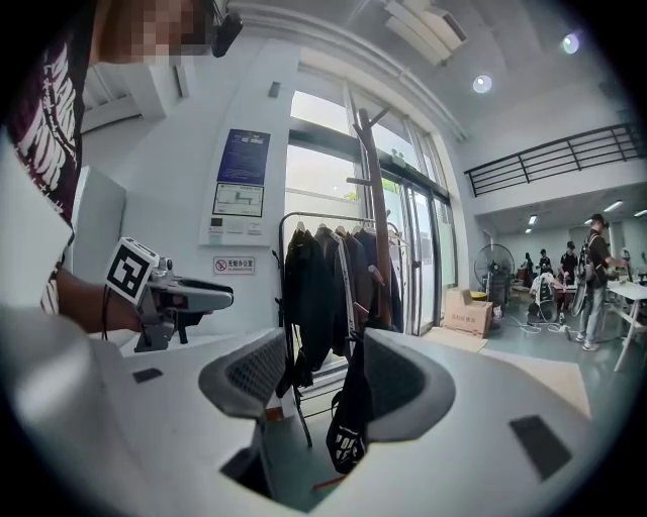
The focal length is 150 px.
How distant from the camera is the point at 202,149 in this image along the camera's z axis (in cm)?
71.2

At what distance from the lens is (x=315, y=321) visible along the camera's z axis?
2.419ft

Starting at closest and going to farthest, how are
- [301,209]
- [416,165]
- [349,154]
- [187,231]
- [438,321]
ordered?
[187,231]
[301,209]
[349,154]
[438,321]
[416,165]

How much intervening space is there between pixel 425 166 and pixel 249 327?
11.965 ft

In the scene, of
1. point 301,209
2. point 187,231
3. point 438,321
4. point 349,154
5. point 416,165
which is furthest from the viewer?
point 416,165

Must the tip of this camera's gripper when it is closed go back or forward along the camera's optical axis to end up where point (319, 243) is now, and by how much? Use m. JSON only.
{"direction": "forward", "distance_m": 0.684}

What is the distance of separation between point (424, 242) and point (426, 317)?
1.215 m

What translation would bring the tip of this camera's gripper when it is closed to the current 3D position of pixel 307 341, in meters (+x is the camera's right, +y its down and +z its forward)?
(-0.083, 0.399, 0.637)

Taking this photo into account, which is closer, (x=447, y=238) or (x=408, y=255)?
(x=408, y=255)

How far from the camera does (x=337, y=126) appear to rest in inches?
64.03

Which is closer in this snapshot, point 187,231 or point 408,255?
point 187,231

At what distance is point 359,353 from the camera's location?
31.2 centimetres

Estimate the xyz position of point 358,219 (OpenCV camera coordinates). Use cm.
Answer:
(25.6, -28.3, 112.7)

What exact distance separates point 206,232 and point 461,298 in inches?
123.01

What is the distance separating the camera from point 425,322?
2.099m

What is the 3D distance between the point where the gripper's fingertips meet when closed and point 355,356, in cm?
29.2

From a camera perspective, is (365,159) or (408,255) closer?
(365,159)

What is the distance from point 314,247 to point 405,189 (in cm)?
199.8

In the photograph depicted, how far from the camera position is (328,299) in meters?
0.733

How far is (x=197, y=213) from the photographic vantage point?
28.17 inches

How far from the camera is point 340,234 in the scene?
102.8 centimetres

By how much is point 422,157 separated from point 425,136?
4.227ft

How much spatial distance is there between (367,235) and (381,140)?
2094 mm

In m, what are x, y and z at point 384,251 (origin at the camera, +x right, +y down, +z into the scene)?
(0.154, -0.012, 0.376)

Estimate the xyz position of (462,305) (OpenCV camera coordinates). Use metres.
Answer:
(2.141, 0.760, 1.828)

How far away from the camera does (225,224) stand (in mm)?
777

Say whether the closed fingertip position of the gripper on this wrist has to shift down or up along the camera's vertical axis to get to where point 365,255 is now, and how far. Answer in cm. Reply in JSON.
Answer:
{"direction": "up", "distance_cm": 5.7}
